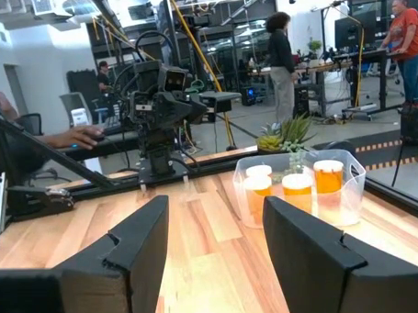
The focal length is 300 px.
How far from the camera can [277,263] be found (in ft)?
0.31

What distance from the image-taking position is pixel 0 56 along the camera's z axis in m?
4.37

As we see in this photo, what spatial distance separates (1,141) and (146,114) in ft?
1.20

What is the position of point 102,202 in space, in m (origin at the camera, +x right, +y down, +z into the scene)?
(-0.257, 0.110, 0.700)

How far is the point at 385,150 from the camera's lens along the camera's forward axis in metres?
3.03

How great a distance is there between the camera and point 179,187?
725 millimetres

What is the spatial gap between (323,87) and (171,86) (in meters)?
4.45

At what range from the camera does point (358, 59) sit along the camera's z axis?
13.720 ft

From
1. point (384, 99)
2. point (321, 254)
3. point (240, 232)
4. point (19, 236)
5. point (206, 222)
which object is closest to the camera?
point (321, 254)

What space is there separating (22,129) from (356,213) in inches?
28.10

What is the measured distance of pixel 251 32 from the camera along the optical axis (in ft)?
16.09

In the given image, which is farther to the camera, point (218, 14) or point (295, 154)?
point (218, 14)

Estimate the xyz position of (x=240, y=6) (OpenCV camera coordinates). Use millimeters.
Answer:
(512, -2497, 4952)

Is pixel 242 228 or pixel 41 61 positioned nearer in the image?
pixel 242 228

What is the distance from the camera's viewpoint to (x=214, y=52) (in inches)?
190.00

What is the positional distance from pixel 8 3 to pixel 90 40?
3.963 ft

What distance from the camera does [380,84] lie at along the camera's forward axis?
440.5 cm

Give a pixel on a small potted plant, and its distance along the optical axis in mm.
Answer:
(290,133), 713 mm
